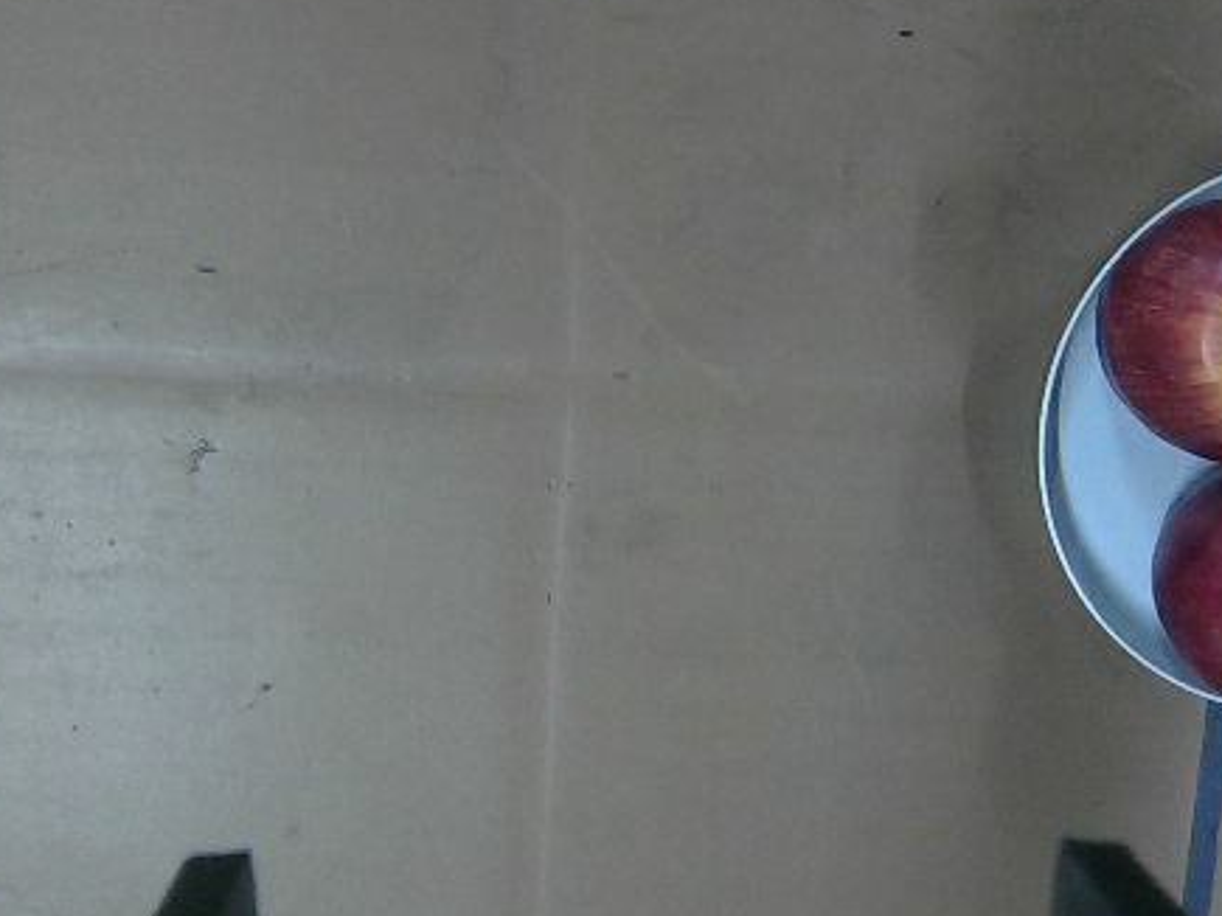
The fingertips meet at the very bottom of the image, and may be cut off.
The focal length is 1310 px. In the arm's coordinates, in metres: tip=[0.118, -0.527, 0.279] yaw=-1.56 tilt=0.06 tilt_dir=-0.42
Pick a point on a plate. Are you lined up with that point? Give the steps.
Plate: pixel (1111, 476)
Spot straight below the gripper: (574, 542)
Offset right in the picture ≈ 0.176 m
Offset up in the picture ≈ 0.020 m
Picture right, in the arm's axes = (cos(yaw), sin(yaw)) = (cos(-1.56), sin(-1.56)) = (0.011, -1.000)
Picture up, in the arm's axes = (-sin(yaw), cos(yaw)) = (1.000, 0.011)
Move = offset right * picture right + offset up * picture up = 0.176 * (0.011, -1.000) + 0.020 * (1.000, 0.011) = (0.022, -0.176) m
New position = tip + move = (0.118, -0.527) + (0.022, -0.176) = (0.140, -0.703) m
Distance to move = sqrt(0.022^2 + (-0.176)^2) = 0.177 m
Lined up (within 0.02 m)? 0.177 >= 0.02, so no
